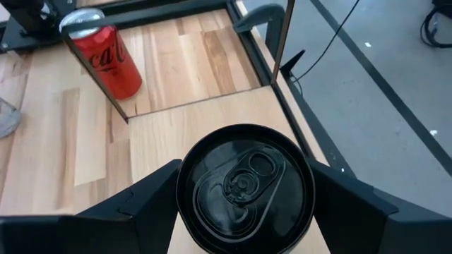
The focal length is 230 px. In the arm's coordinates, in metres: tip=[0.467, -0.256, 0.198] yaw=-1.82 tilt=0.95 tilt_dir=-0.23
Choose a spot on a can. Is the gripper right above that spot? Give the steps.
Can: at (97, 41)
Spot straight below the gripper: (246, 166)
Offset right in the picture ≈ -0.167 m
Offset up in the picture ≈ 0.198 m
Picture right, in the arm's axes = (cos(yaw), sin(yaw)) = (cos(-1.82), sin(-1.82)) = (-0.247, -0.969)
Picture up, in the arm's axes = (-sin(yaw), cos(yaw)) = (0.969, -0.247)
Move = offset right · picture right + offset up · picture up = -0.167 · (-0.247, -0.969) + 0.198 · (0.969, -0.247) = (0.233, 0.113) m
New position = tip + move = (0.467, -0.256) + (0.233, 0.113) = (0.700, -0.143) m
Length of the move = √(0.233² + 0.113²) = 0.259 m
Lined up (within 0.02 m)? 0.259 ≥ 0.02, so no
